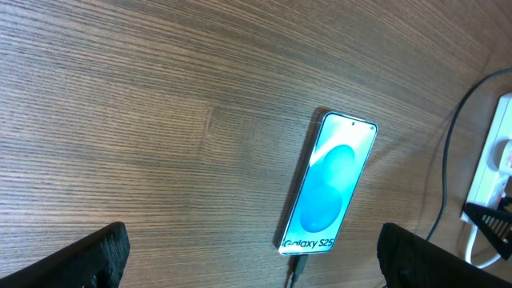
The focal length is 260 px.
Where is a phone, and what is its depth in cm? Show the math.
Location: (346, 134)
Opposite edges: (301, 253), (352, 117)
Apparent size = sqrt((352 - 301)^2 + (253 - 117)^2) = 145 px
Real size ≈ 14.3 cm
Depth = focal length * real size / apparent size = 260 * 14.3 / 145 = 25.6 cm
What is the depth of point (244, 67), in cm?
18.5
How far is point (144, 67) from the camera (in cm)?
15.8
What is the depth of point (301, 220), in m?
0.246
